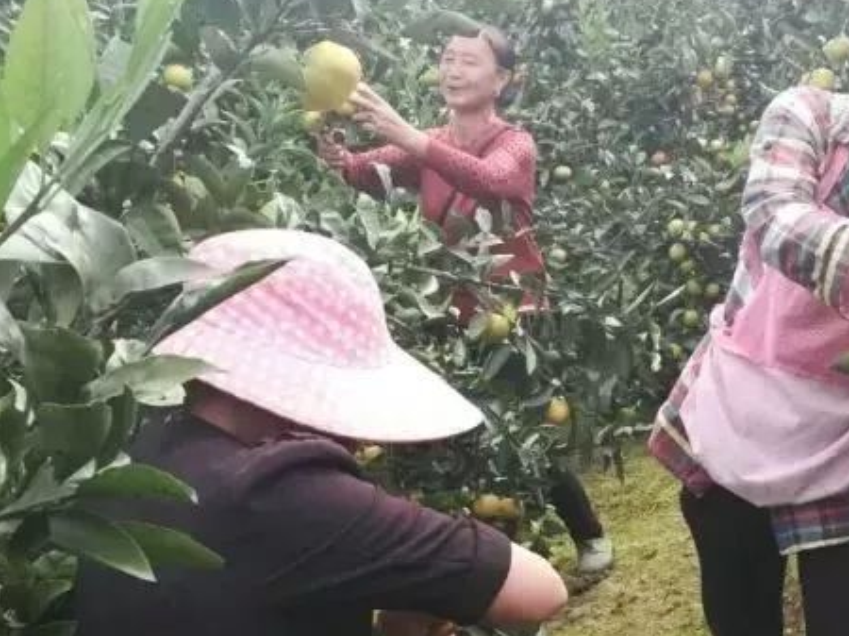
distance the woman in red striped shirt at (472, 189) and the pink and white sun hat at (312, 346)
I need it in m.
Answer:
2.124 meters
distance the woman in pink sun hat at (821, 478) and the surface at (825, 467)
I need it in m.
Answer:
0.018 meters
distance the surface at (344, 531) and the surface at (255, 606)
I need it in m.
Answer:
0.129 meters
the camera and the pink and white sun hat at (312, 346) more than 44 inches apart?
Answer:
yes
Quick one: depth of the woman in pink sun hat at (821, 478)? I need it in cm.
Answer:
274.4 centimeters
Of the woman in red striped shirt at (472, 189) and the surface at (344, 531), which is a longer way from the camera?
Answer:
the woman in red striped shirt at (472, 189)
